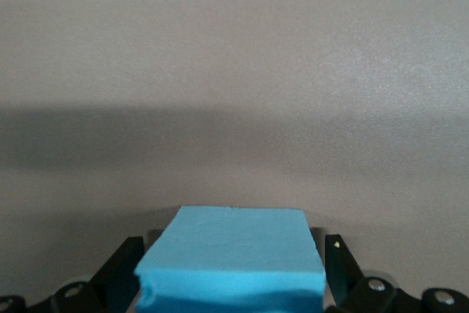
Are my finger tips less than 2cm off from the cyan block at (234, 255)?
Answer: No.
